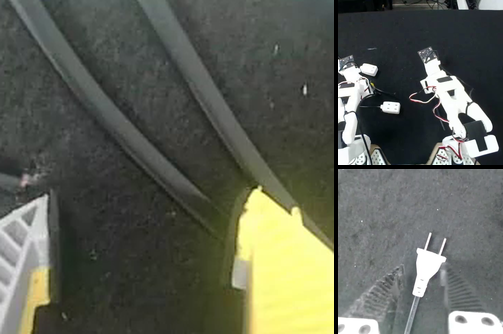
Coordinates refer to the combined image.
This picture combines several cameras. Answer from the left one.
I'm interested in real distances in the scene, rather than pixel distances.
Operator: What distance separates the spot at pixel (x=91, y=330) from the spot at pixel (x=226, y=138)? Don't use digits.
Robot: two inches
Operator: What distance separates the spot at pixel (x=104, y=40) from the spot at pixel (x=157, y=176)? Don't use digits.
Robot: one inch
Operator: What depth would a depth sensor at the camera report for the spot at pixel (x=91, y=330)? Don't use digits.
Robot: five inches
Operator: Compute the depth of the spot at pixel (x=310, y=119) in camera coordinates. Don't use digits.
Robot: five inches
